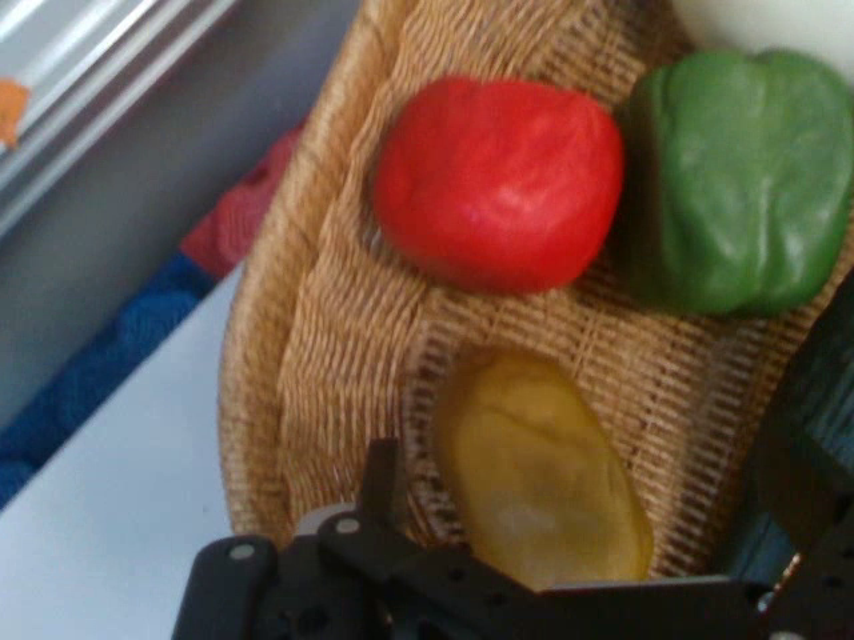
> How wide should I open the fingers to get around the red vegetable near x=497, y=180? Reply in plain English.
The breadth of the red vegetable near x=497, y=180 is about 7.4 cm.
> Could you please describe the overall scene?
A woven basket holds a rounded red item, a green pepper and an oblong brownish-yellow item, with part of a white object visible at the upper edge. Black gripper parts extend across the bottom of the view. To the left are a pale surface, blue and reddish material, and a ridged metallic-looking object.
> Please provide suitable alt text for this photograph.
A view from above a black gripper shows red, green and brownish-yellow imitation or real vegetables in a woven basket.
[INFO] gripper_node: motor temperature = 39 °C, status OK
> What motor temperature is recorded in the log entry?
39 °C
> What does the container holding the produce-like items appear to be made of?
It appears to be made of woven wicker or a similar natural fibre.
